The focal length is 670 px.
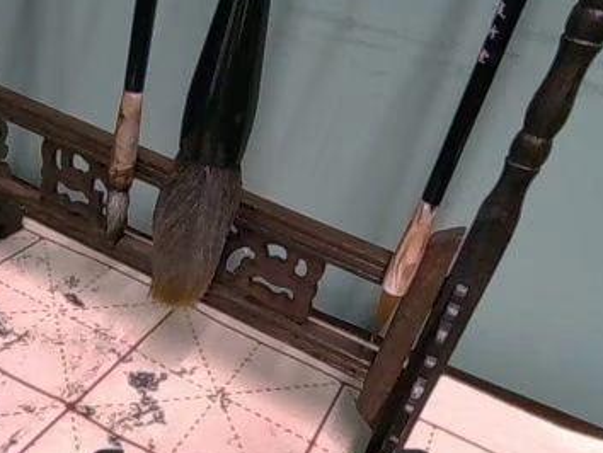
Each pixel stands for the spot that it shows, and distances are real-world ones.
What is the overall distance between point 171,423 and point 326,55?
0.199 metres

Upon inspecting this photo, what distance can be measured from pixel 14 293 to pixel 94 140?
4.39 inches

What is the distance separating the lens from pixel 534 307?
371 millimetres

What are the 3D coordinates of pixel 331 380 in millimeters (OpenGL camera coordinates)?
(15, -80, -347)

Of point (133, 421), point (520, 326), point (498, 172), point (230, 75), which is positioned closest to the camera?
point (230, 75)

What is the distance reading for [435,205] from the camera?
0.231 meters

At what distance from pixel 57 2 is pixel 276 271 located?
0.744ft

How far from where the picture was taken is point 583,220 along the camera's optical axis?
347 mm

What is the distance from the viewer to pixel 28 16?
1.292 feet

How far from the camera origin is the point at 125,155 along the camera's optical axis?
0.267 metres

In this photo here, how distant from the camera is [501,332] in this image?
1.247ft

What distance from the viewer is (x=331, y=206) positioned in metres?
0.384

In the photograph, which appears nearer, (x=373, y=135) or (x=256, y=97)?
(x=256, y=97)

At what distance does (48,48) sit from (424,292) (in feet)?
0.921

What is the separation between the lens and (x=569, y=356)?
37.5cm

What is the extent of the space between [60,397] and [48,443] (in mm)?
26

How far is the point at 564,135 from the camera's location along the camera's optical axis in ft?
1.098

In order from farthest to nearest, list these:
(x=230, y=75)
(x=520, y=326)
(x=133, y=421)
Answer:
(x=520, y=326) → (x=133, y=421) → (x=230, y=75)

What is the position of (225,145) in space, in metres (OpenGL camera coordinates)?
(-0.027, 0.029, -0.238)

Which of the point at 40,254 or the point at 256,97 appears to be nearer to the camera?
the point at 256,97

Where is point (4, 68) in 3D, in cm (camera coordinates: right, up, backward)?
(-18.9, 10.1, -41.3)

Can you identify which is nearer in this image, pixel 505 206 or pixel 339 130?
pixel 505 206
